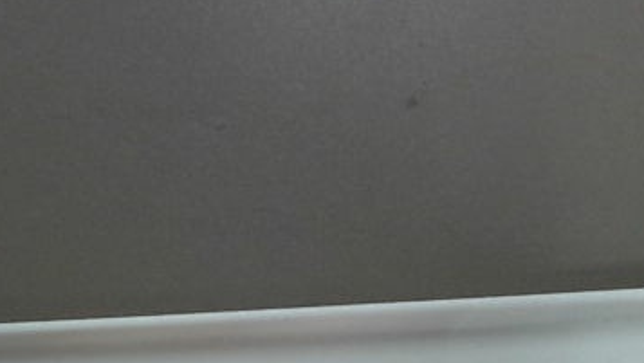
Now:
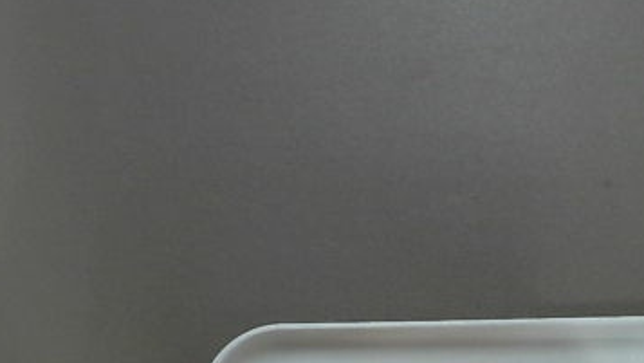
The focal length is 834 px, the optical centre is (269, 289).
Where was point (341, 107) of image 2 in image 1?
out of view
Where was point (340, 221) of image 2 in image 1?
[24, 163]
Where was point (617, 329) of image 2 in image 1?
[424, 317]
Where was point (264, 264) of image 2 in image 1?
out of view
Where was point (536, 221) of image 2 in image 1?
[312, 160]
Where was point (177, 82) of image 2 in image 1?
out of view
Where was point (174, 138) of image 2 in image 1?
out of view
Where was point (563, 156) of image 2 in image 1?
[350, 64]
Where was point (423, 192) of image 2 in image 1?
[147, 118]
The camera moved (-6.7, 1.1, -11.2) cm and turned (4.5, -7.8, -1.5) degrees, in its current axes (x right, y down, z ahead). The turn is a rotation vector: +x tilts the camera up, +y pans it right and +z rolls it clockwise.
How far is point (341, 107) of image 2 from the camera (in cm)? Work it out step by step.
Same point in image 1: out of view, so can't triangulate
Estimated depth ≈ 36.5 cm
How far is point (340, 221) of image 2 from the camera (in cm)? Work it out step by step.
Same point in image 1: (24, 163)
Lens distortion: small
With the camera's turn undone = (24, 163) rotated by (-4.5, 7.8, 1.5) degrees = (147, 227)
Disparity in x = 147 - 340 = -193 px
Pixels from centre = 147 - 269 = -122 px
Depth = (focal length * move right - pixels from centre * move ahead) / disparity = (834 * (-6.7) - (-122) * (-11.2)) / (-193) = (-5587.8 - 1366.4) / (-193) = -6954.2 / (-193) = 36.0 cm
